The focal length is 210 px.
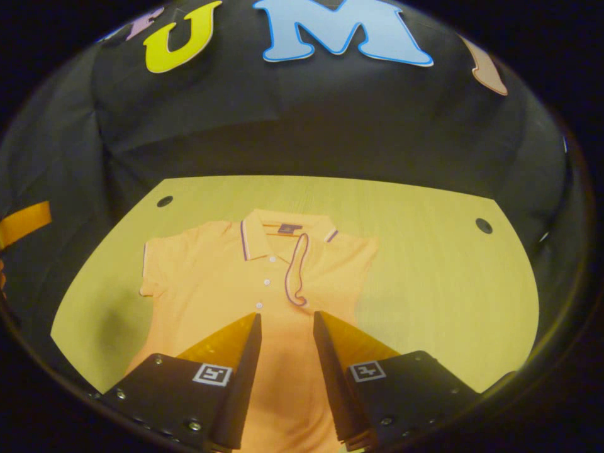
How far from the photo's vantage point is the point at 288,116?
41.6 cm

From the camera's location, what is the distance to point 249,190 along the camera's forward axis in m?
0.51

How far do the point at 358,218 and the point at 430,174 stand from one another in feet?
0.93

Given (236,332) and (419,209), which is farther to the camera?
(419,209)

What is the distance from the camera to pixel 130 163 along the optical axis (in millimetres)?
595

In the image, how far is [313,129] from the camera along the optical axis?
0.44m

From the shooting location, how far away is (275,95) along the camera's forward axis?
37.5 cm

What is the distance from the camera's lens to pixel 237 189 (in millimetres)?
518

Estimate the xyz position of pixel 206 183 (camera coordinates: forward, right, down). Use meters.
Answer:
(0.567, -0.298, -0.156)

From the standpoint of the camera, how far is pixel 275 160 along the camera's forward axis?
20.82 inches

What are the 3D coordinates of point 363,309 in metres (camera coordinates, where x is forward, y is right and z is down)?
(0.246, 0.087, 0.128)

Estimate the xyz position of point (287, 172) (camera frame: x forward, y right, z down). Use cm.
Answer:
(55.8, -4.0, -17.5)

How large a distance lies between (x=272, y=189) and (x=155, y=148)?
488 mm

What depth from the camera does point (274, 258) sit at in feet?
1.06

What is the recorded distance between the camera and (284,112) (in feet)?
1.35

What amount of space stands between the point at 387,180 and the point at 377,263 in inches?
12.49

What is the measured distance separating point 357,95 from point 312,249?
1.263 feet

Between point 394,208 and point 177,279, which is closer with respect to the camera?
point 177,279

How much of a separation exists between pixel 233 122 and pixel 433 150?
1.718 feet

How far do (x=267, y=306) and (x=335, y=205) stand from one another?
288 mm

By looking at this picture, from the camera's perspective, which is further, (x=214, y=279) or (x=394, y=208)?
(x=394, y=208)

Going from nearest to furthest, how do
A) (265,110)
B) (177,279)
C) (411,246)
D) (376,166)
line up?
1. (177,279)
2. (411,246)
3. (265,110)
4. (376,166)

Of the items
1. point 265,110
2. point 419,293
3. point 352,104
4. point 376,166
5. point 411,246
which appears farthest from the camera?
point 376,166
